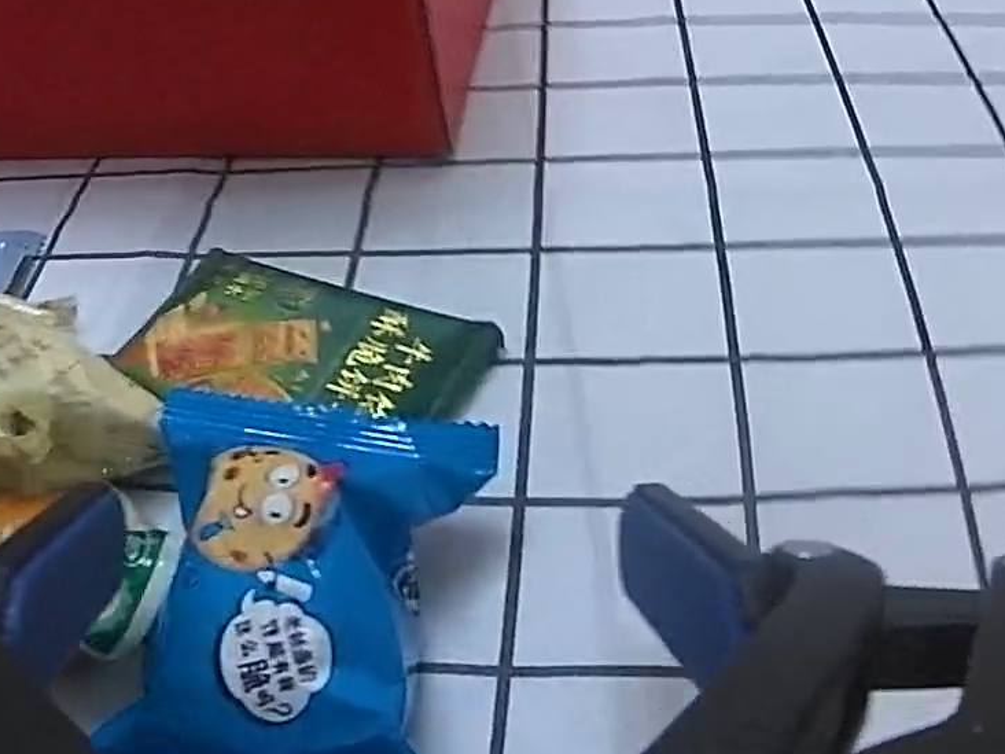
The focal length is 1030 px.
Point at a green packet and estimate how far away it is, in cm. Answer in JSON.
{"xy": [242, 326], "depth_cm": 23.9}
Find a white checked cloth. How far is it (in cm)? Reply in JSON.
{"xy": [845, 214], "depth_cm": 25.1}
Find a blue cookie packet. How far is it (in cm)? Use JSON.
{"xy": [279, 636], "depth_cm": 15.7}
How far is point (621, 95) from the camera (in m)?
0.306
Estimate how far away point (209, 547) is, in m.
0.168
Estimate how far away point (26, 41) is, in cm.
29.3
